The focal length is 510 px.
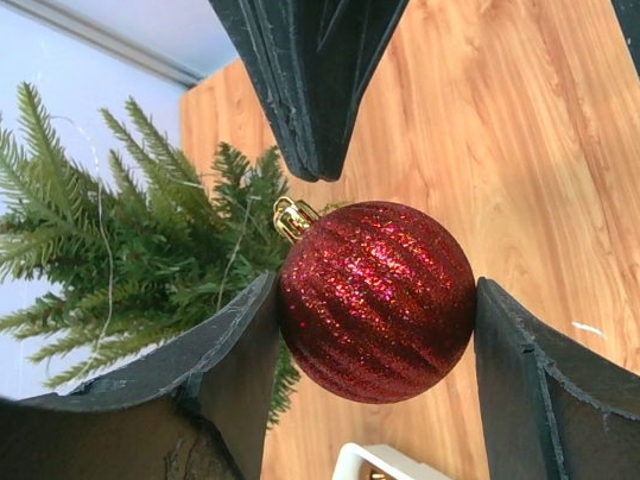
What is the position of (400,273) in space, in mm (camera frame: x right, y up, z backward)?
(20, -8, -128)

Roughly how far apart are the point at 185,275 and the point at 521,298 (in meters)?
0.338

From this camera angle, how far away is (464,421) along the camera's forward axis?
52.8 centimetres

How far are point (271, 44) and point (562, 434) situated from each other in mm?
114

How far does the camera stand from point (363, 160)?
672 mm

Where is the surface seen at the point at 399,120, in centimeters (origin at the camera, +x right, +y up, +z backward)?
(10.2, 15.2, -64.5)

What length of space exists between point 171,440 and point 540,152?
52.9 centimetres

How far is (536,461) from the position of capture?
0.083 m

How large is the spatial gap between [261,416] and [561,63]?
0.534 metres

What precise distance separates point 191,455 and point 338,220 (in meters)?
0.079

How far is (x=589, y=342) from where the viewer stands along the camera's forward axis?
460 millimetres

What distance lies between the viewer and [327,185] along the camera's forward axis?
2.314 ft

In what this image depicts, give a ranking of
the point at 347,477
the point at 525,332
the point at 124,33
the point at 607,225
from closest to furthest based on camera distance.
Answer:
the point at 525,332 → the point at 607,225 → the point at 347,477 → the point at 124,33

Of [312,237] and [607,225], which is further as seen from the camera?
[607,225]

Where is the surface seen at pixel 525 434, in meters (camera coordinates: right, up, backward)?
(0.037, -0.035, -0.090)

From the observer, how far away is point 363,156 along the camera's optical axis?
67.3 cm

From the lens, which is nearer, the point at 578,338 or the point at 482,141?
the point at 578,338

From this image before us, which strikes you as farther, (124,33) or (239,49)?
(124,33)

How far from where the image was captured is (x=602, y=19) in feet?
1.627

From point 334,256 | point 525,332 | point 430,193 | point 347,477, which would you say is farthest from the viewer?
point 430,193

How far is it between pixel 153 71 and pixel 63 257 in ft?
2.294

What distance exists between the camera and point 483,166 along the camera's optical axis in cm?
55.8

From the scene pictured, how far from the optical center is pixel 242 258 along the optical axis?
0.352 m
